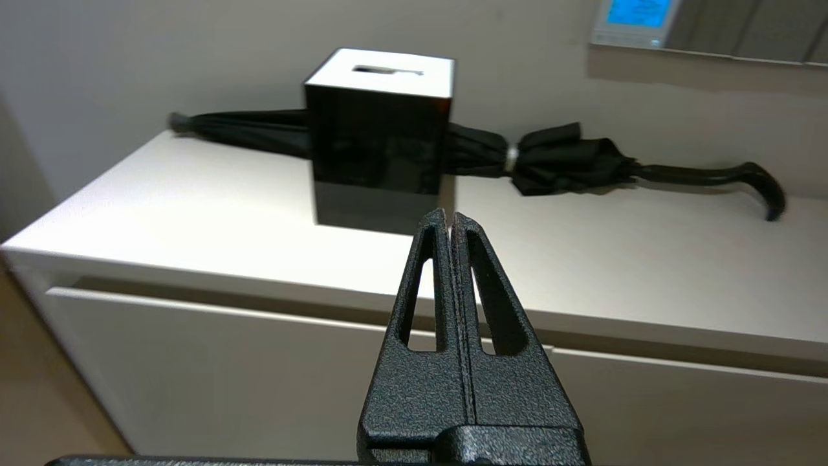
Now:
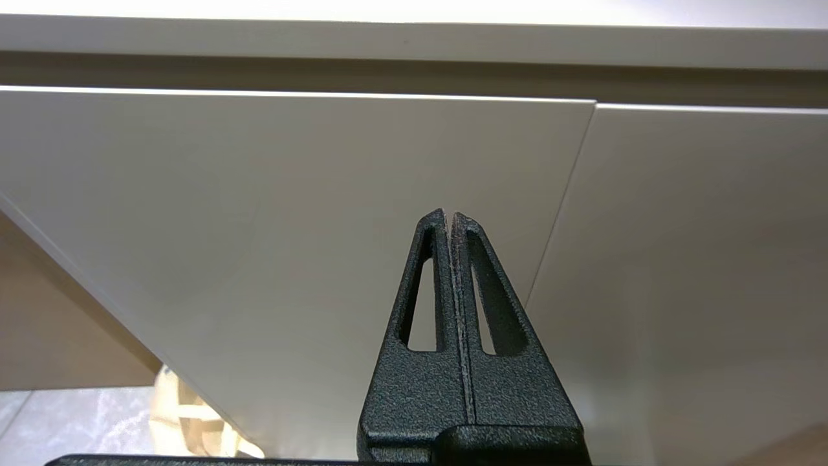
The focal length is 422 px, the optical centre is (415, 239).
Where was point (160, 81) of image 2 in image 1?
[247, 307]
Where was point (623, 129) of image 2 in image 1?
[572, 367]
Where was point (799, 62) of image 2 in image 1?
[680, 343]
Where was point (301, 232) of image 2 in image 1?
[326, 405]
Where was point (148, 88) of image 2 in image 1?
[237, 310]
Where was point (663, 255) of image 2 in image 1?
[610, 444]
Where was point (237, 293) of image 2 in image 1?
[258, 442]
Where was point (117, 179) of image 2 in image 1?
[189, 358]
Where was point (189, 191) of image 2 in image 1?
[244, 371]
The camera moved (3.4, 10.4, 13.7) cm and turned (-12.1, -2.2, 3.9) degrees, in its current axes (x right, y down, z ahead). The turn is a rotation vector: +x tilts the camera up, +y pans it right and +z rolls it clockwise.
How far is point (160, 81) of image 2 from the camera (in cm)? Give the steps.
Match in image 1: (247, 307)
Lens distortion: small
Corrected for the turn = (247, 307) rotated by (12.1, 2.2, -3.9) degrees = (270, 227)
Shift in y = 227 - 81 = 146 px
Pixels from centre = 227 - 239 = -12 px
Depth = (focal length × move down - pixels from centre × move ahead) / shift = (422 × 10.4 - (-12) × 13.7) / 146 = (4388.8 - (-164.4)) / 146 = 4553.2 / 146 = 31.2 cm
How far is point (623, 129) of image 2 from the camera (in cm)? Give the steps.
Match in image 1: (572, 367)
Lens distortion: small
Corrected for the turn = (572, 367) rotated by (12.1, 2.2, -3.9) degrees = (590, 264)
Shift in y = 264 - 129 = 135 px
Pixels from centre = 264 - 239 = 25 px
Depth = (focal length × move down - pixels from centre × move ahead) / shift = (422 × 10.4 - 25 × 13.7) / 135 = (4388.8 - 342.5) / 135 = 4046.3 / 135 = 30.0 cm
